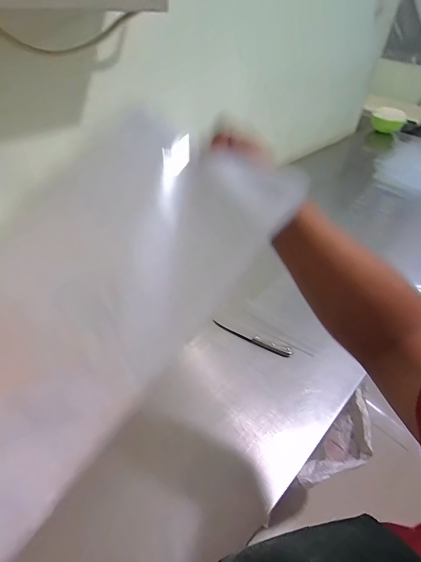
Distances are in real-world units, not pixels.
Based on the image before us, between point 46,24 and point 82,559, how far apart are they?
2.903ft

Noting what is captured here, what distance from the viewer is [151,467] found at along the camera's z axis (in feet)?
1.858

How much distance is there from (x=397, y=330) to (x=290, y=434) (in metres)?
0.383

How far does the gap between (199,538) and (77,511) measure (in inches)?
7.67

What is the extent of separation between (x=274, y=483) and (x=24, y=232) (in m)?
0.761

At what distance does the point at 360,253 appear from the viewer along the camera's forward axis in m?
0.357

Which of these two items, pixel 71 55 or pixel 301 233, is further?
pixel 71 55

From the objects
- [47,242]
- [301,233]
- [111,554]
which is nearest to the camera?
[301,233]

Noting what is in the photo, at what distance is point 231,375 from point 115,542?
349 mm

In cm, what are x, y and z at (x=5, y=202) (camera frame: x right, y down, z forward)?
(-46.9, -18.0, 74.4)

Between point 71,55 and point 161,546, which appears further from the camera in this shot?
point 71,55

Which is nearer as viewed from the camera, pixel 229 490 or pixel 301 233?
pixel 301 233

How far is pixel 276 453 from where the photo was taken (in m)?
0.616

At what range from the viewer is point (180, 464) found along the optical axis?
0.584m

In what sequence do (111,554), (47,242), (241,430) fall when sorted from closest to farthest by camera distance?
(111,554) → (241,430) → (47,242)

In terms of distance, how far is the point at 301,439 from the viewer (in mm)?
630

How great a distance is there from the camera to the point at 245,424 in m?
0.645

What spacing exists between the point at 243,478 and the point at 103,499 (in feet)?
0.790

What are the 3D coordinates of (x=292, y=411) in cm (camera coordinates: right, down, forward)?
(16.9, 27.0, 67.3)

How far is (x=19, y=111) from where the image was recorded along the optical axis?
2.218 feet

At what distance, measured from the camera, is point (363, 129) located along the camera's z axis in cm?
188.1

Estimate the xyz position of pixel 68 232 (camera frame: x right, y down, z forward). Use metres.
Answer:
(-0.350, -0.120, 0.803)

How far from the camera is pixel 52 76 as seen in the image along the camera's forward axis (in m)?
0.661
